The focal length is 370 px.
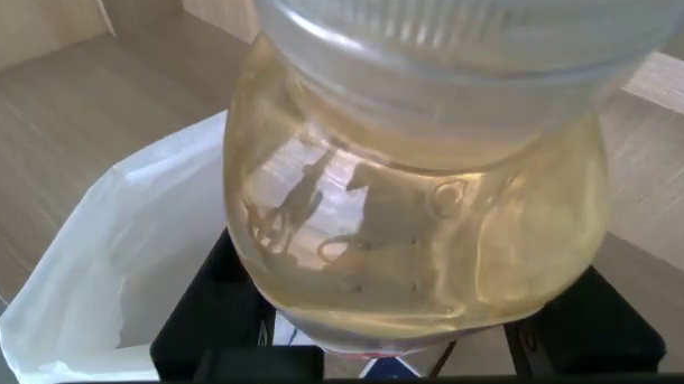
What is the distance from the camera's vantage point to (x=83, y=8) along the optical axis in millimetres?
588

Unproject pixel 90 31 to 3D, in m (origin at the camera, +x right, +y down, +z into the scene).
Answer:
(-0.428, -0.273, 0.615)

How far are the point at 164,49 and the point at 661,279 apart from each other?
81.0cm

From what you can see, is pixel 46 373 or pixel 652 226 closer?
pixel 46 373

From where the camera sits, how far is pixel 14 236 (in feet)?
1.267

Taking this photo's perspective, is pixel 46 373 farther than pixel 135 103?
No

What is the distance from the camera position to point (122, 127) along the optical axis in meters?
0.509

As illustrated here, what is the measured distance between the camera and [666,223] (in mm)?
397

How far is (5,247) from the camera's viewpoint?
377 mm

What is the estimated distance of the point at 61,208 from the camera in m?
0.414

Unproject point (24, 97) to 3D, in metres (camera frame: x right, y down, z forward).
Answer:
(-0.462, -0.137, 0.527)

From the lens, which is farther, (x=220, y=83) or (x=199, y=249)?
(x=220, y=83)

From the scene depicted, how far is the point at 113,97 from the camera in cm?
54.8

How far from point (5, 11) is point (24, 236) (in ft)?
1.196

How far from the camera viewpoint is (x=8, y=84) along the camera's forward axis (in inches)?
21.37

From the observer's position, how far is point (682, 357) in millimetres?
359

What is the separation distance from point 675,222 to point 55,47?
89.6 cm

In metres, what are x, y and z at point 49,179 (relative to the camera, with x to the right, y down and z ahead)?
(-0.353, -0.015, 0.439)

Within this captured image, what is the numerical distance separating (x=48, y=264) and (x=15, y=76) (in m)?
0.479

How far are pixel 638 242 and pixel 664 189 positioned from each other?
3.22 inches

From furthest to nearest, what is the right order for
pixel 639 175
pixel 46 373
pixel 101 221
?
pixel 639 175
pixel 101 221
pixel 46 373

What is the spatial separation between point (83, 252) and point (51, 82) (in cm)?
43.6

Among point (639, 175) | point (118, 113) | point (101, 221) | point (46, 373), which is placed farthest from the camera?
point (118, 113)
